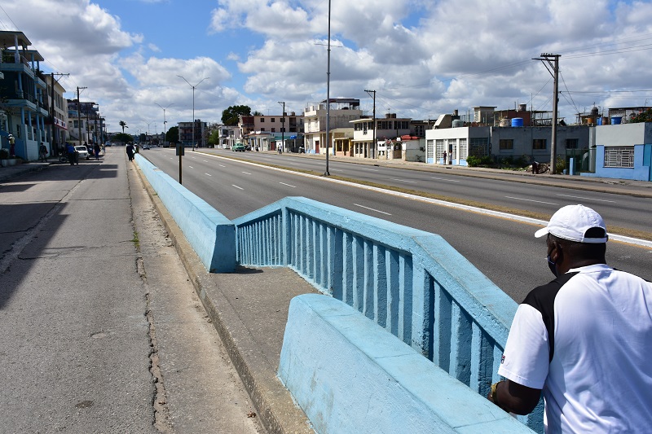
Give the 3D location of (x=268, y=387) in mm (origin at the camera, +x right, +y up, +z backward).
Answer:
(-416, -1239, -4508)

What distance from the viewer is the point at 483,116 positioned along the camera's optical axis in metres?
71.1

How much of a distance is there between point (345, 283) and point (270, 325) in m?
0.93

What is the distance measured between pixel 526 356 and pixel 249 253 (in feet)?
26.8

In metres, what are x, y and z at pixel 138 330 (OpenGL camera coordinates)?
(-2.04, -1.23, -6.75)

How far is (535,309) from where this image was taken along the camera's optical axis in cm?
244

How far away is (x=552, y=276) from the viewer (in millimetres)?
9828

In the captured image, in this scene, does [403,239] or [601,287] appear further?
[403,239]

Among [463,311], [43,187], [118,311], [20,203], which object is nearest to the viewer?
[463,311]

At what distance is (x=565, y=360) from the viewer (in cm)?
243

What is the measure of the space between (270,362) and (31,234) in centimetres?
1086

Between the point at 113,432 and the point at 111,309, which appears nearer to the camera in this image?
the point at 113,432

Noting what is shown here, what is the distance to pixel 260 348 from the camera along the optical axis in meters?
5.45

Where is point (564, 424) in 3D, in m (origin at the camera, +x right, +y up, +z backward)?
(0.95, -0.83, -2.49)

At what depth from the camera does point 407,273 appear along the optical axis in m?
4.40

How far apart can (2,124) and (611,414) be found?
55431 millimetres

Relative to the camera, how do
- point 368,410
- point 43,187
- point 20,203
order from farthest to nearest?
point 43,187 → point 20,203 → point 368,410

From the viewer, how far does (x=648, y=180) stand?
126ft

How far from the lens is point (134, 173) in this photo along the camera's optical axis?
38656mm

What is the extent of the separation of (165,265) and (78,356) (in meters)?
4.62

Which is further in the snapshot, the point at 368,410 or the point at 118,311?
the point at 118,311

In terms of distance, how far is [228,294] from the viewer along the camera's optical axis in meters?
7.27

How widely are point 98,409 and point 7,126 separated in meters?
54.2
